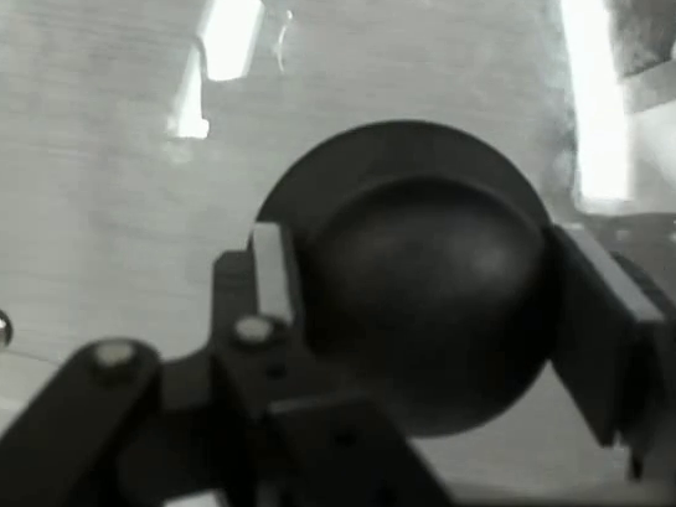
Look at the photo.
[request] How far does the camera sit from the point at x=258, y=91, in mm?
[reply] 378 millimeters
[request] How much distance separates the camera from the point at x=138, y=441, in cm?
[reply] 11.1 centimeters
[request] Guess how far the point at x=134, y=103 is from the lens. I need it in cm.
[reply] 37.5 centimeters
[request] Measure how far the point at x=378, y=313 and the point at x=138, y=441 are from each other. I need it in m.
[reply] 0.058 meters
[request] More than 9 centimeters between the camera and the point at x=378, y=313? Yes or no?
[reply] yes
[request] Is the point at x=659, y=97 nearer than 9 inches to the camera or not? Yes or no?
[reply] no
